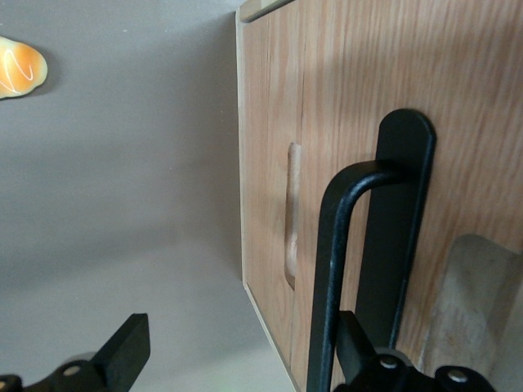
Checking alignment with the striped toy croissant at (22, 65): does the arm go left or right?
left
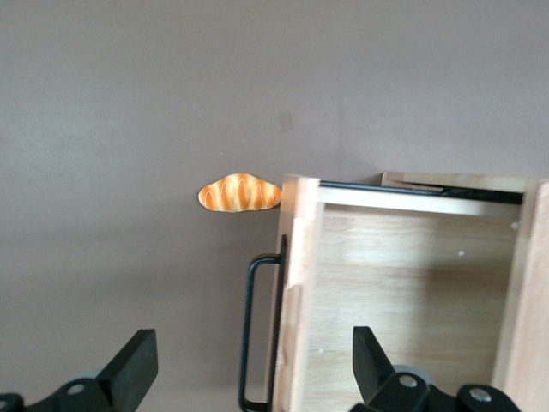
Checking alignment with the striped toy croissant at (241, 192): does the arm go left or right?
left
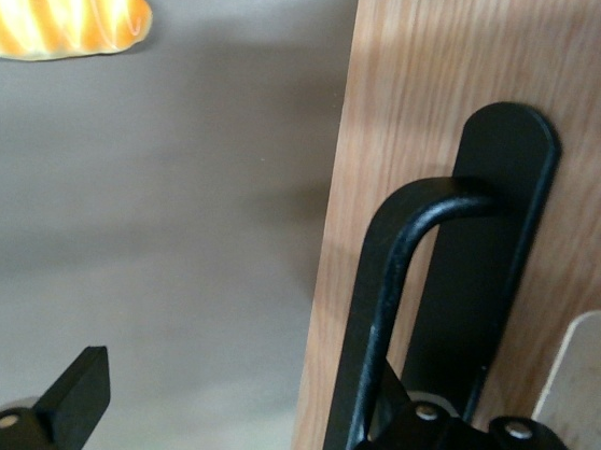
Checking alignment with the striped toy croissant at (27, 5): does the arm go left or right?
left
